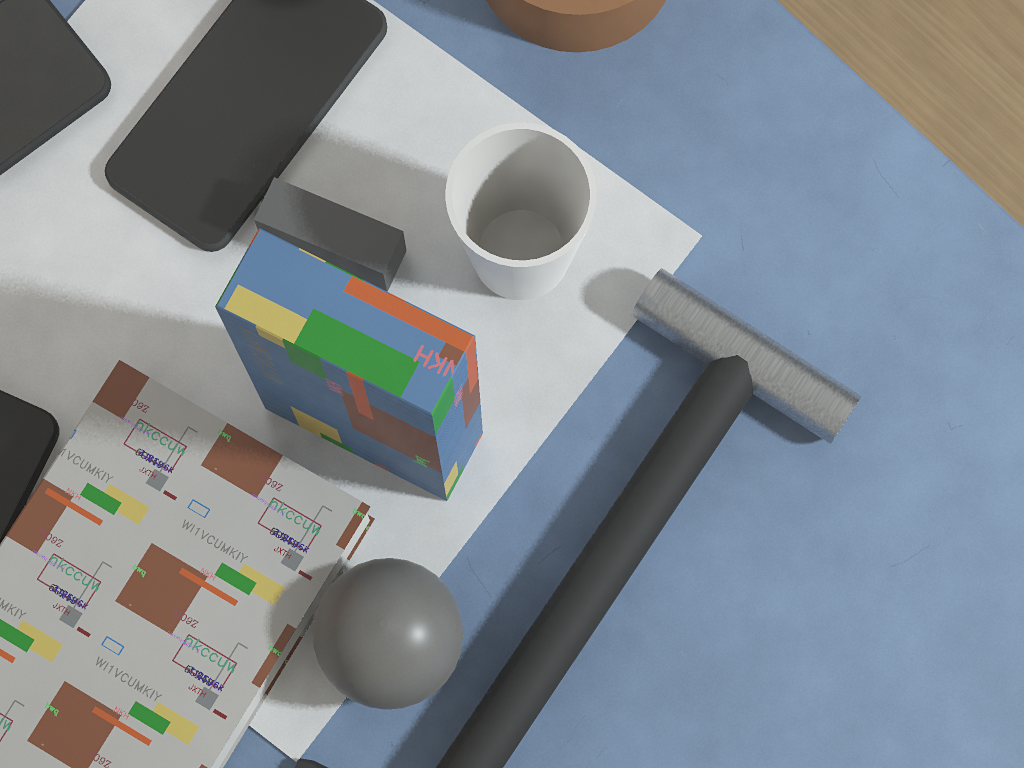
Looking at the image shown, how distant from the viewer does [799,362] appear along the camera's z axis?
1.068 m

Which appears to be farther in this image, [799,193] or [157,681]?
[799,193]

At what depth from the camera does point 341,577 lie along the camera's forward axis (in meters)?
1.024

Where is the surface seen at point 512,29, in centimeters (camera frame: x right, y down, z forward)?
(0.0, -17.2, 113.1)

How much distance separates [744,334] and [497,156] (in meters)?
0.141

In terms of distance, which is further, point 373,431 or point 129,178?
point 129,178

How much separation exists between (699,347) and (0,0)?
1.257 feet

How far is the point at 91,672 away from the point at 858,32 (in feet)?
3.579

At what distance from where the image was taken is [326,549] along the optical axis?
3.414 ft

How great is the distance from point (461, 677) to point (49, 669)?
7.27 inches

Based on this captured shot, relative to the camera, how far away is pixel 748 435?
1087 millimetres

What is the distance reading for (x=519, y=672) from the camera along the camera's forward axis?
1.036 metres

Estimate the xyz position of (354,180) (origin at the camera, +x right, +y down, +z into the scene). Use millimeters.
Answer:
(-75, -97, 1114)

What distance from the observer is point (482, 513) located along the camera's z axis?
3.534 ft

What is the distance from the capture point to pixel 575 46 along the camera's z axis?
3.685ft

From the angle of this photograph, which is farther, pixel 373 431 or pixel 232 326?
pixel 373 431

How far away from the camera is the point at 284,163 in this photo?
1109 millimetres

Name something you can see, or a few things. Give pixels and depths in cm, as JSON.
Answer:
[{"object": "ball", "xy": [387, 633], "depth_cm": 99.8}, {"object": "box", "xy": [355, 363], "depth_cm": 90.2}]
